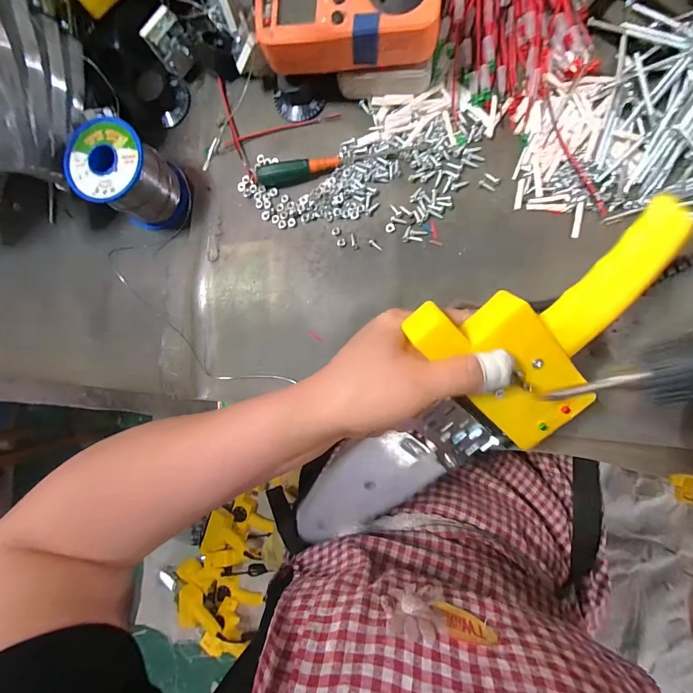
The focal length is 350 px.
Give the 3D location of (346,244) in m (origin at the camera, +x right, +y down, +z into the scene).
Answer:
(0.000, -0.088, 0.299)

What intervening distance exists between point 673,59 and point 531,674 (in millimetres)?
409

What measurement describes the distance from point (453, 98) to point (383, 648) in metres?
0.38

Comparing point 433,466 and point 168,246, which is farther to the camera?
point 168,246

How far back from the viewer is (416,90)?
281mm

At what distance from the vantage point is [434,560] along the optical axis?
0.27 metres

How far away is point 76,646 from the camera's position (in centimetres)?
17.0

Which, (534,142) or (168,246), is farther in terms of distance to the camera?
(168,246)

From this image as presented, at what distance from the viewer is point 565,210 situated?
10.78 inches

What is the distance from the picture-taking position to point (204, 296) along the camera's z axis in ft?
1.03

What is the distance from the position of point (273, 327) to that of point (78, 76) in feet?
0.91

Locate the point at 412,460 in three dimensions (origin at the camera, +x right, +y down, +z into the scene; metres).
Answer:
(0.047, 0.080, 0.245)

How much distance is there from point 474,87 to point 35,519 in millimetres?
428

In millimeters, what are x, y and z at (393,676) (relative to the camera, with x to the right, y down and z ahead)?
(23, 158, 166)

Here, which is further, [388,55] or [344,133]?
[344,133]

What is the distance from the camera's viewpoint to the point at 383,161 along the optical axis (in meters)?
0.29

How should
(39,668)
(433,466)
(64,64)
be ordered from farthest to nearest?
(64,64) → (433,466) → (39,668)

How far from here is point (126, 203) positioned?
0.954ft

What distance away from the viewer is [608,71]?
0.874 feet

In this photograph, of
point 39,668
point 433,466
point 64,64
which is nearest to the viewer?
point 39,668

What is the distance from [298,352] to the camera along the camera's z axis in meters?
0.30

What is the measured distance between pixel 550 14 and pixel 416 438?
0.34 m

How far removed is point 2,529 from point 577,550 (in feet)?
1.52
